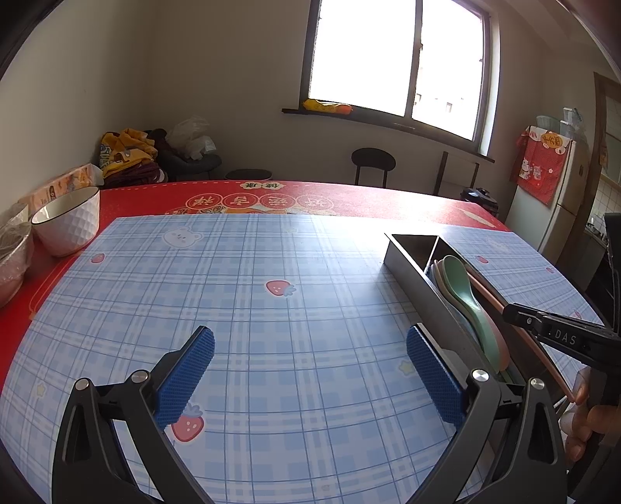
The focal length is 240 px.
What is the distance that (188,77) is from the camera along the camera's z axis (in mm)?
849

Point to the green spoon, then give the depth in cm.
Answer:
(466, 295), 21.4 cm

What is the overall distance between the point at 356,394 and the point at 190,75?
1405mm

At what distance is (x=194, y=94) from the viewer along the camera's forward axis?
910mm

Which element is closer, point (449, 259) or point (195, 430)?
point (195, 430)

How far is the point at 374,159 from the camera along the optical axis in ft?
3.852

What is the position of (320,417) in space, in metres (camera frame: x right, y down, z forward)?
(0.008, 0.107, 0.135)

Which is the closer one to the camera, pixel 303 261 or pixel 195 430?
pixel 195 430

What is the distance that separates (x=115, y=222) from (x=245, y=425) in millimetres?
410

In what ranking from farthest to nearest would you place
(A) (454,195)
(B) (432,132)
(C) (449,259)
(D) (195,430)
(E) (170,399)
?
1. (A) (454,195)
2. (B) (432,132)
3. (C) (449,259)
4. (D) (195,430)
5. (E) (170,399)

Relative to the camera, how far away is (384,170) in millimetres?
1200

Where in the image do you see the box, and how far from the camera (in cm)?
(419,279), 22.2 cm

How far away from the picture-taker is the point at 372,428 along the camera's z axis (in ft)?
0.421

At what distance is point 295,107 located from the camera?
1.051 metres

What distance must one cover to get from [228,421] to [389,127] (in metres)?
1.430

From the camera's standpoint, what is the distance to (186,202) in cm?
41.5

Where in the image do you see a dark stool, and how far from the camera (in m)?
[373,163], 1.189 m

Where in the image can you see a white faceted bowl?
[66, 221]

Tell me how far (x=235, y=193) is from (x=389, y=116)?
48.59 inches

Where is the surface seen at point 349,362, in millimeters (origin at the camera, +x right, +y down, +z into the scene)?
(33, 83, 176)

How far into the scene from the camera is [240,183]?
0.525 m

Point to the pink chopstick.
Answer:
(538,350)

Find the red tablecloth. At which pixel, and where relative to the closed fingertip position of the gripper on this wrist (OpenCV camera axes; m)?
(349, 202), offset (0.086, -0.151, 0.355)
